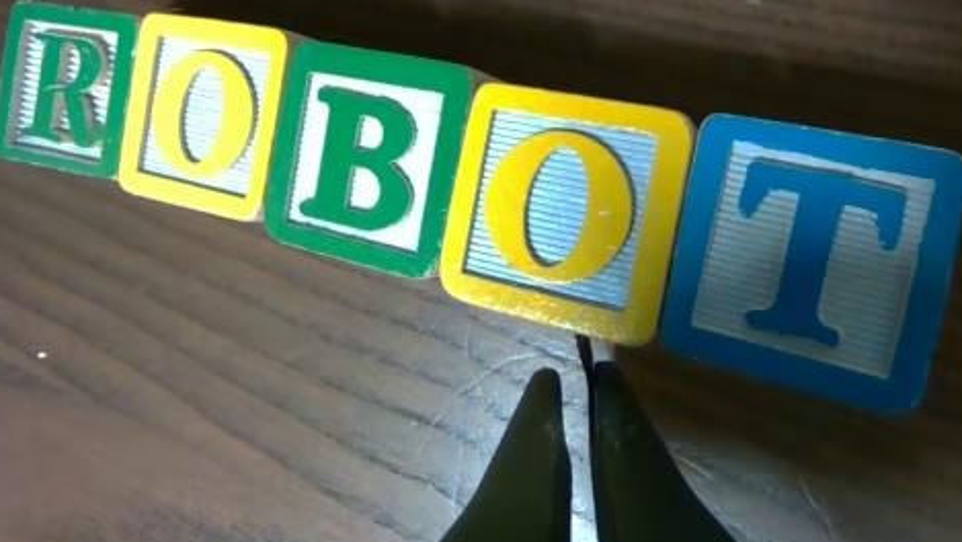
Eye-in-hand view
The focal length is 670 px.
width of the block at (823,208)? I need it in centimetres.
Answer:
The physical width of the block at (823,208) comes out to 3.0 centimetres.
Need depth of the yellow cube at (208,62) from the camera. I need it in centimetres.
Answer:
From where the picture was taken, the yellow cube at (208,62) is about 10.3 centimetres away.
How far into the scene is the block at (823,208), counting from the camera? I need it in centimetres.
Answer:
The block at (823,208) appears at a camera distance of 7.8 centimetres.
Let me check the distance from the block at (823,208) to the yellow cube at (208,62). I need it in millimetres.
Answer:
From the block at (823,208) to the yellow cube at (208,62) it is 92 millimetres.
